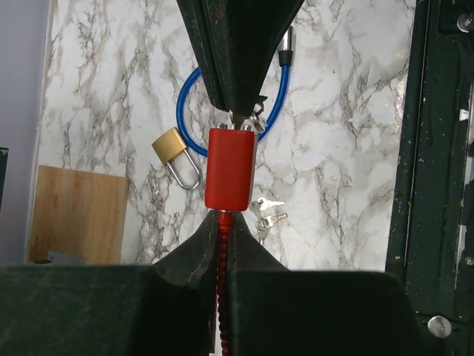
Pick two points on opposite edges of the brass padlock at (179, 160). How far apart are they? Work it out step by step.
True size ≈ 4.5 cm
Edge pixels: (168, 167), (189, 155)
Size in the image = √((189 - 168)² + (167 - 155)²) = 24 px
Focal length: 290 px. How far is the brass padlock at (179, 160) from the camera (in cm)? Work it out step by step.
Depth = focal length · true size / size in the image = 290 · 4.5 / 24 = 54.4 cm
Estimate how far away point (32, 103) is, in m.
0.625
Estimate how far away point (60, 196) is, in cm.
59.5
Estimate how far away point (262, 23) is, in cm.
10.1
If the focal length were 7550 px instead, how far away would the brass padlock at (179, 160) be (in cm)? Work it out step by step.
Depth = focal length · true size / size in the image = 7550 · 4.5 / 24 = 1415.6 cm
